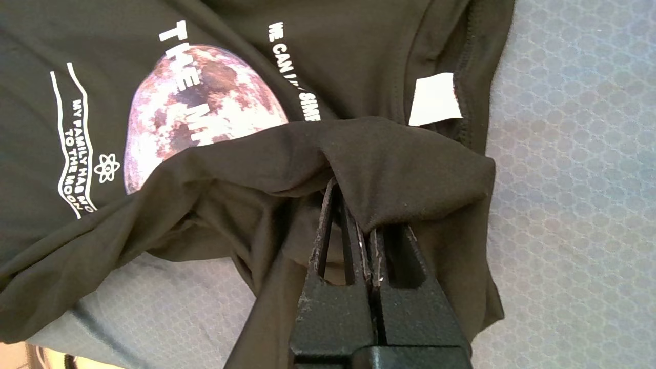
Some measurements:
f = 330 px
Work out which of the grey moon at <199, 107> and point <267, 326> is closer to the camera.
Point <267, 326>
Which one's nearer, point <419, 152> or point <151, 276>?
Point <419, 152>
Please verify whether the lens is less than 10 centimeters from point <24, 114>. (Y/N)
N
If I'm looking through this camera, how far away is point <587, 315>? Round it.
17 centimeters
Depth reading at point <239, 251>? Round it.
19 centimeters
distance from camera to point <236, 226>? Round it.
19 centimeters
